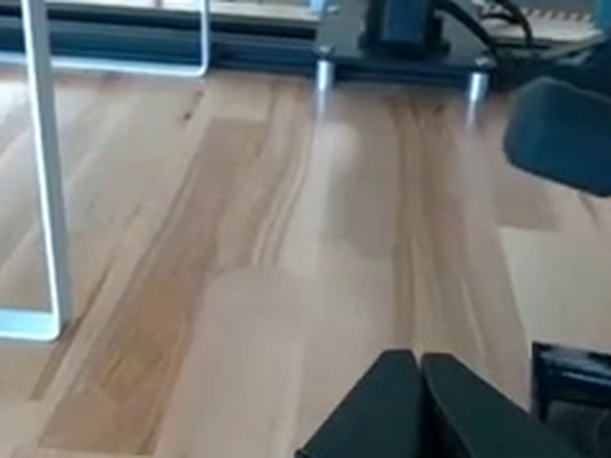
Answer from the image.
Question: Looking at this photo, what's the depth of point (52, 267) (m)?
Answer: Around 0.306 meters.

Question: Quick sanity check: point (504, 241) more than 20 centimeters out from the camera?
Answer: yes

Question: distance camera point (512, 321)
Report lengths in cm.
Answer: Depth: 34.2 centimeters.

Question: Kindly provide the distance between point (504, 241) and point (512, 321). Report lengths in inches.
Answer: I'd say 2.7 inches.

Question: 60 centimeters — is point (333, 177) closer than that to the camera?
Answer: yes

